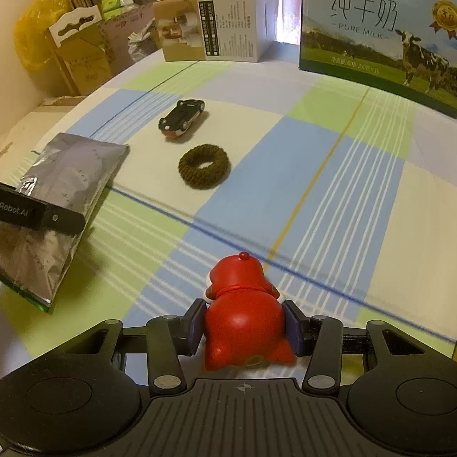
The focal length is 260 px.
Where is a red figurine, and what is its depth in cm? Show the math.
Position in the image: (245, 322)
Opposite edges: (206, 313), (281, 306)
Size in the image = sqrt((281 - 206)^2 + (313 - 306)^2) = 75 px
True size: about 3.6 cm
Distance = focal length * true size / size in the image = 260 * 3.6 / 75 = 12.5 cm
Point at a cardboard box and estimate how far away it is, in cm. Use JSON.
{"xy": [210, 29], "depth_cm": 31.8}
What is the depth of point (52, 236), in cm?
15.1
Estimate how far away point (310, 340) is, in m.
0.096
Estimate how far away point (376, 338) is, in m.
0.076
